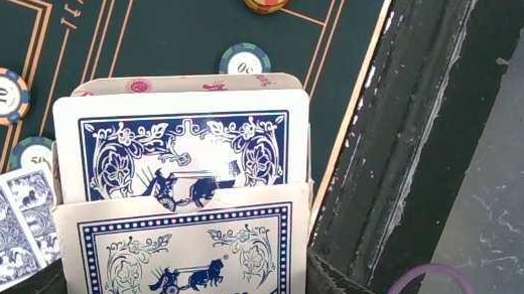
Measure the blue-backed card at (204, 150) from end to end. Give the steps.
True span ≈ 6.1 cm
Edge pixels: (59, 155), (307, 148)
Span in the image = √((307 - 59)² + (155 - 148)²) = 248 px
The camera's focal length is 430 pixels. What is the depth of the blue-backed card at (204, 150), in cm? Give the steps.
Distance = focal length × true span / span in the image = 430 × 6.1 / 248 = 10.6 cm
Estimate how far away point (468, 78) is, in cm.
35.9
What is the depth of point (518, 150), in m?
0.373
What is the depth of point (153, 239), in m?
0.110
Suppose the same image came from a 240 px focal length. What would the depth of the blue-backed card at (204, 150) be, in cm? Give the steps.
Distance = focal length × true span / span in the image = 240 × 6.1 / 248 = 5.9 cm
